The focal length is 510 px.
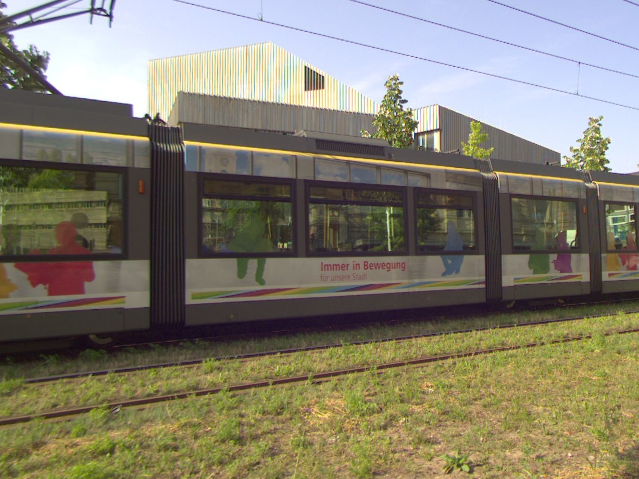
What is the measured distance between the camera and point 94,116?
7.65 metres

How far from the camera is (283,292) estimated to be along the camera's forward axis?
858 cm

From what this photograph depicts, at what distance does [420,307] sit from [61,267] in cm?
739

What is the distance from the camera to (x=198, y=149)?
318 inches

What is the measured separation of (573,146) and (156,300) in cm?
1841

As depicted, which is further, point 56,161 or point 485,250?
point 485,250

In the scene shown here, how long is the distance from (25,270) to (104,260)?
3.05ft

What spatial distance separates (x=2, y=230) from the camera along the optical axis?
22.6 feet

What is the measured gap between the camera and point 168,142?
7.87 meters

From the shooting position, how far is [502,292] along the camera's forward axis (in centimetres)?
1077

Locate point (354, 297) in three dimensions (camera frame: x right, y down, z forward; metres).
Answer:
(0.64, 0.98, 9.13)

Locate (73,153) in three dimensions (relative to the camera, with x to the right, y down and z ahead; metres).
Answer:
(-3.33, -1.13, 7.31)

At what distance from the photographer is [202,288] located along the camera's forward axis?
26.3 ft

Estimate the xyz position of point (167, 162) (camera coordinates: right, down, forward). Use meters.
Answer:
(-2.24, -1.10, 7.85)

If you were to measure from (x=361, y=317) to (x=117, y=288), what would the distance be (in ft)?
14.3

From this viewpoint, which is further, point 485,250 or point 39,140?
point 485,250

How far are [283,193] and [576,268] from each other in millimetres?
7199

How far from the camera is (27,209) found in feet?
23.4

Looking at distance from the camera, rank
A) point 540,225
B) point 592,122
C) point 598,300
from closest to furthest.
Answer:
point 540,225 < point 598,300 < point 592,122

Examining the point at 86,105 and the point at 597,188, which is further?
the point at 597,188

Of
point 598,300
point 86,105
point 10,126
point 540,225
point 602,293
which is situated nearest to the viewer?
point 10,126

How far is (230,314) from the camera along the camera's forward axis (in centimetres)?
826

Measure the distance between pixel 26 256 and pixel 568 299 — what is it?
1148 centimetres
